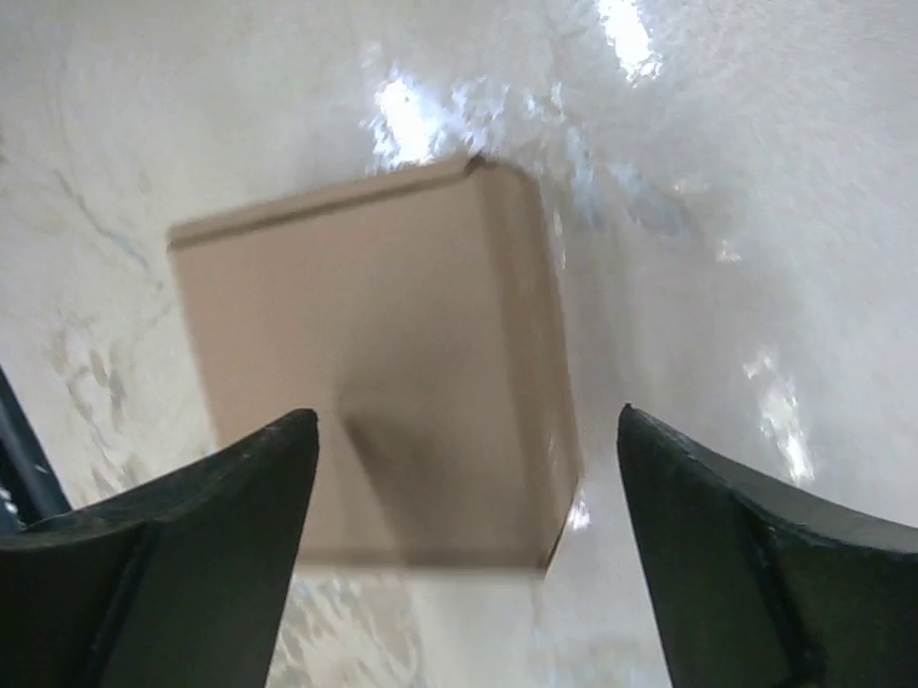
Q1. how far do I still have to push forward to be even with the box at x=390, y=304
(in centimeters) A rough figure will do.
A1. About 2 centimeters, forward only.

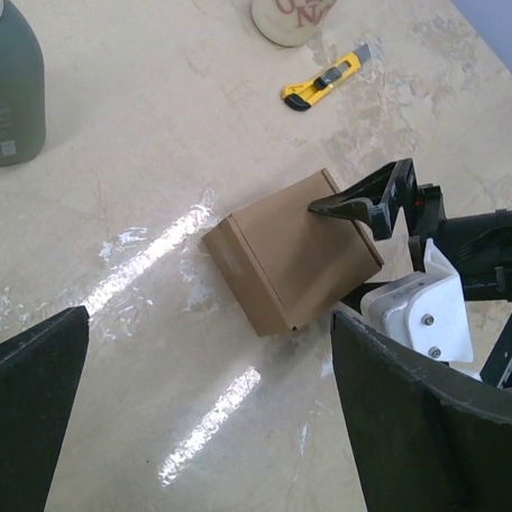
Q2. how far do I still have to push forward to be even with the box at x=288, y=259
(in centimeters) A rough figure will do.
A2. About 14 centimeters, forward only.

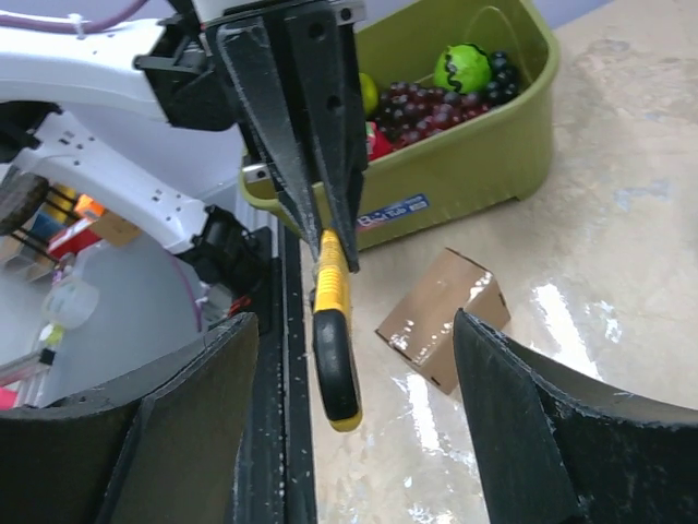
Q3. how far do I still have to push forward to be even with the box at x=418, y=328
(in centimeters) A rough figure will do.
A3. About 13 centimeters, forward only.

